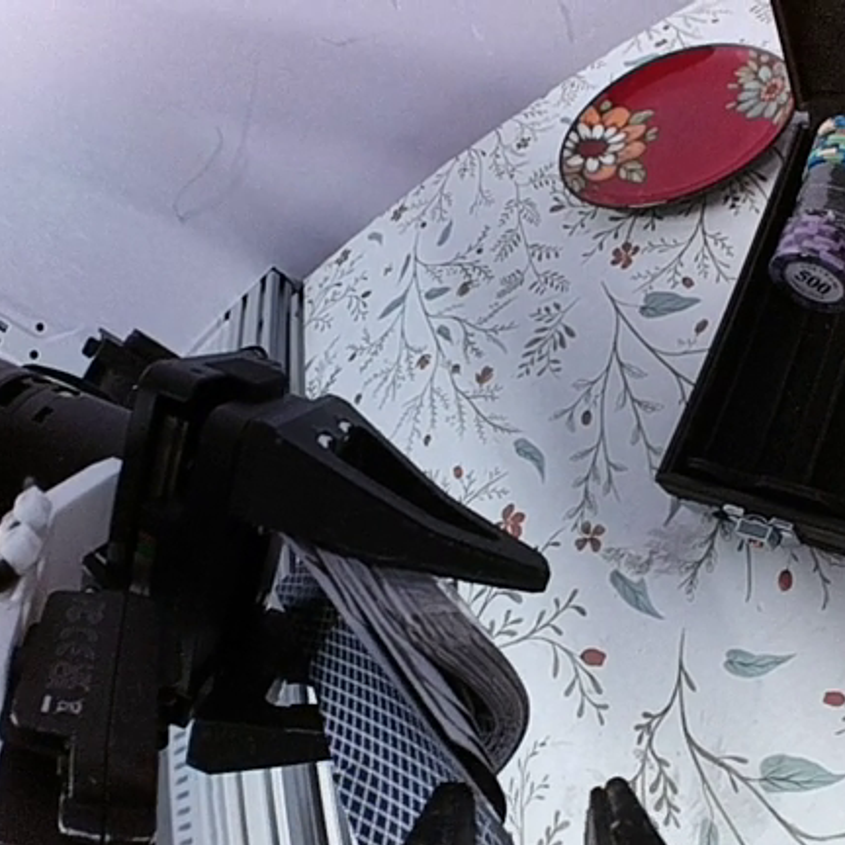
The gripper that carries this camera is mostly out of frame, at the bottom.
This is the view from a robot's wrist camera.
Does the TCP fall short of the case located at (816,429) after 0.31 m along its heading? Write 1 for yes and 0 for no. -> 0
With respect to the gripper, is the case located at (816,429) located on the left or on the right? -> right
